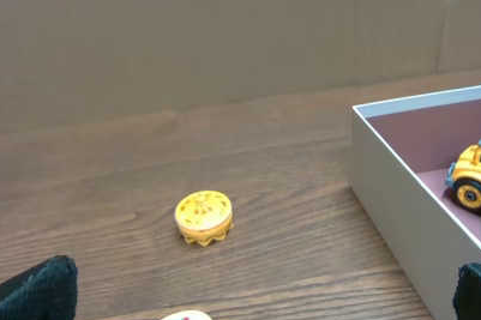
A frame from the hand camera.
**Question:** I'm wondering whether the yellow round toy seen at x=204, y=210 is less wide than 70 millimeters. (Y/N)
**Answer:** Y.

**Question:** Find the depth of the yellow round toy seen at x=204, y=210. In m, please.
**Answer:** Approx. 0.348 meters.

